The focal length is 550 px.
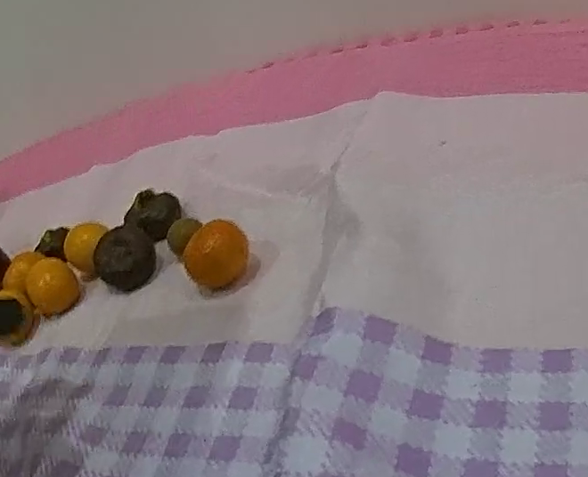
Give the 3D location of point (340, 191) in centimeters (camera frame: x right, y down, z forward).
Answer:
(2.7, -2.8, 32.8)

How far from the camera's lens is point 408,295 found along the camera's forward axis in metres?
0.254

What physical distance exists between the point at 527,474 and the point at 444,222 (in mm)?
150

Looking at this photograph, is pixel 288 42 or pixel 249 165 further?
pixel 288 42

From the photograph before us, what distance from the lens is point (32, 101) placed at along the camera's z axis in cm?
67.9

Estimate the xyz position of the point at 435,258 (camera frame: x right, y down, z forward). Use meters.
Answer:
(0.070, 0.009, 0.268)

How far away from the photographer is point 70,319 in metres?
0.342

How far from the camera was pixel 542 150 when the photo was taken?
12.53 inches

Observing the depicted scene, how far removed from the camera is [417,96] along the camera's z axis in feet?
1.383

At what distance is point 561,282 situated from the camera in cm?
23.1

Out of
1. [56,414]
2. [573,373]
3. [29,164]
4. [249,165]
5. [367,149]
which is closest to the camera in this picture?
[573,373]

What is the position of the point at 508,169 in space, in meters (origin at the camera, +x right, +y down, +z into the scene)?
(0.126, -0.046, 0.311)

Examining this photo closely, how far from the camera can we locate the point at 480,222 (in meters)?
0.280

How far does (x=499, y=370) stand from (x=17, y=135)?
2.409 ft

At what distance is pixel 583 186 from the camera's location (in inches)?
11.00

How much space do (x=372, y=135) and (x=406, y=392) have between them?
0.214m

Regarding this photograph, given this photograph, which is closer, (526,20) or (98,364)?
(98,364)

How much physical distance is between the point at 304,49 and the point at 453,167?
307 millimetres

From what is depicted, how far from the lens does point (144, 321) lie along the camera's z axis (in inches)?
12.25

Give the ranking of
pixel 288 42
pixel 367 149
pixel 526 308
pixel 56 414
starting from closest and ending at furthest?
pixel 526 308 → pixel 56 414 → pixel 367 149 → pixel 288 42

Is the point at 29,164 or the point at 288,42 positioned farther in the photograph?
the point at 29,164

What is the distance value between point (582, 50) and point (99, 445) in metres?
0.478

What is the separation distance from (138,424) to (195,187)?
0.711 feet
